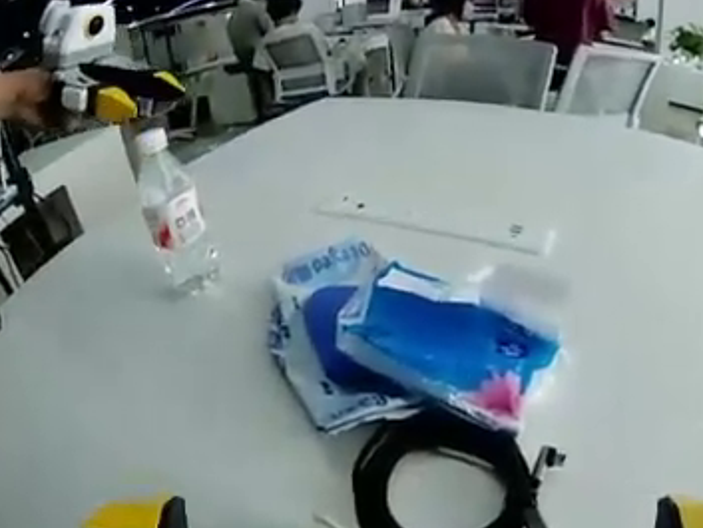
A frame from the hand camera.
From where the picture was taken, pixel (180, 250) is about 41.0 centimeters away.
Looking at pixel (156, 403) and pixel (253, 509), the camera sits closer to pixel (253, 509).
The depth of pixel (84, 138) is 199.6 centimeters.
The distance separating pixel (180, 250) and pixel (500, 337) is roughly 31.9 centimeters.
